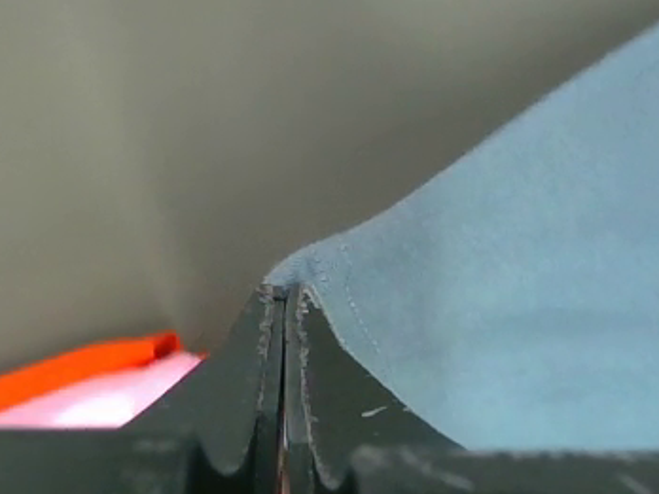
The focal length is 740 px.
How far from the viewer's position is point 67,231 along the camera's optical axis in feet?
1.040

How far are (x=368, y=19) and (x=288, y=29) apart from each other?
0.108 feet

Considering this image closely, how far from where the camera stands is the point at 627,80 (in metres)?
0.275

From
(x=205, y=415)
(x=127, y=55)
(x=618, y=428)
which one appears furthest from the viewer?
(x=127, y=55)

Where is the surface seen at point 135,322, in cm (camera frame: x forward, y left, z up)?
(31.2, 8.3, -3.2)

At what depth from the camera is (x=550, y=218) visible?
11.00 inches

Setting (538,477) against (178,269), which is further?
(178,269)

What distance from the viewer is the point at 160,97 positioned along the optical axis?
0.310 meters

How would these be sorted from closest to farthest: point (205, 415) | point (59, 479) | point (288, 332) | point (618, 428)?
point (59, 479) < point (205, 415) < point (288, 332) < point (618, 428)

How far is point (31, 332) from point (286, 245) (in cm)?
12.1

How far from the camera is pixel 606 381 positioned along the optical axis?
0.928 feet

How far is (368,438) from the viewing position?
3.6 cm

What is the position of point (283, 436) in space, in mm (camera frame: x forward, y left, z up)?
(80, 5, -20)

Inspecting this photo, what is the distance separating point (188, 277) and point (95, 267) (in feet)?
0.140

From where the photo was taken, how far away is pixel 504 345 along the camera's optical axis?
11.24 inches

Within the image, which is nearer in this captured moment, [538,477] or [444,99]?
[538,477]

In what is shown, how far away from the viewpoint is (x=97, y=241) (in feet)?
1.033

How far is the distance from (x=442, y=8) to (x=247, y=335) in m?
0.217

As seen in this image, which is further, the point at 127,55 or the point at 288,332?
the point at 127,55

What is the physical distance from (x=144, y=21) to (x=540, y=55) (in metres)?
0.165

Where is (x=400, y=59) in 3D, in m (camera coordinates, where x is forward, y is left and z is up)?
(0.295, -0.028, 0.075)

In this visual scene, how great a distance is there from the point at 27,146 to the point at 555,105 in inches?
8.78

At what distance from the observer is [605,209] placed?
0.278 metres
